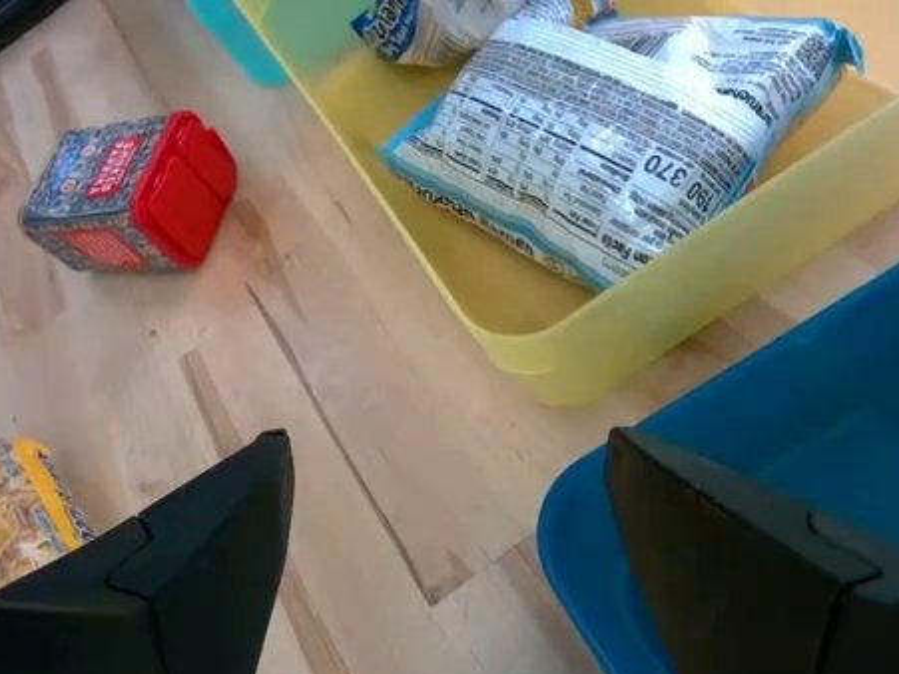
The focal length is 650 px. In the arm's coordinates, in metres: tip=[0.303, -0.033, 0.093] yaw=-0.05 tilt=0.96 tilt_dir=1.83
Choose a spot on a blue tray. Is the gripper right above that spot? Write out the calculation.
Blue tray: at (826, 415)
Where the gripper would land: (519, 521)
Gap right in the picture ≈ 0.075 m
Gap up in the picture ≈ 0.036 m
Picture right, in the arm's axes = (cos(yaw), sin(yaw)) = (cos(-0.05), sin(-0.05)) = (0.999, -0.050)
Picture up, in the arm's axes = (-sin(yaw), cos(yaw)) = (0.050, 0.999)
Move = gap right × picture right + gap up × picture up = 0.075 × (0.999, -0.050) + 0.036 × (0.050, 0.999) = (0.077, 0.032) m
New position = tip + move = (0.303, -0.033) + (0.077, 0.032) = (0.380, -0.001) m
Distance to move = √(0.077² + 0.032²) = 0.083 m
Lined up (within 0.02 m)? 0.083 ≥ 0.02, so no
